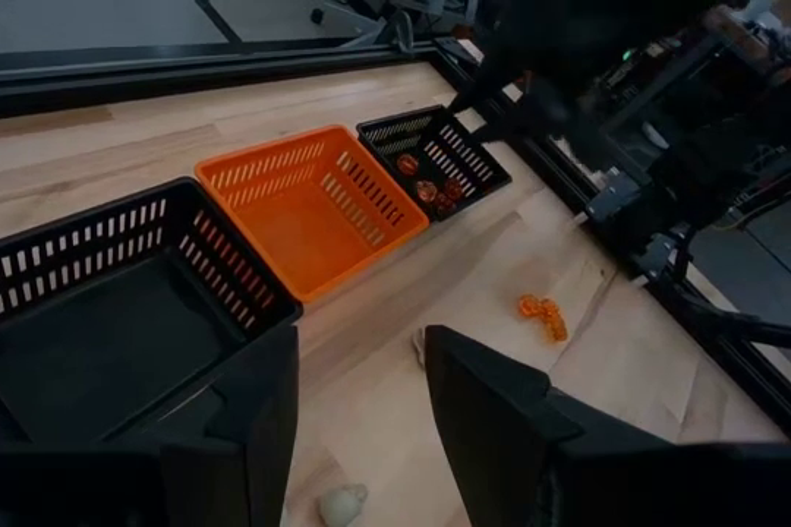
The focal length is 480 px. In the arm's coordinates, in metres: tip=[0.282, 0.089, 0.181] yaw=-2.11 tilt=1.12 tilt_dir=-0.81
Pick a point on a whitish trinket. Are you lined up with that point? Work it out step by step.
Whitish trinket: at (343, 504)
Going straight down, the gripper lands at: (169, 519)
Gap right in the picture ≈ 0.097 m
Gap up in the picture ≈ 0.017 m
Picture right, in the arm's axes = (cos(yaw), sin(yaw)) = (cos(-2.11), sin(-2.11)) = (-0.513, -0.858)
Picture up, in the arm's axes = (-sin(yaw), cos(yaw)) = (0.858, -0.513)
Move = gap right × picture right + gap up × picture up = 0.097 × (-0.513, -0.858) + 0.017 × (0.858, -0.513) = (-0.035, -0.092) m
Goal = tip + move = (0.282, 0.089) + (-0.035, -0.092) = (0.247, -0.003) m
Distance to move = √((-0.035)² + (-0.092)²) = 0.098 m
Lined up (within 0.02 m)? 0.098 ≥ 0.02, so no
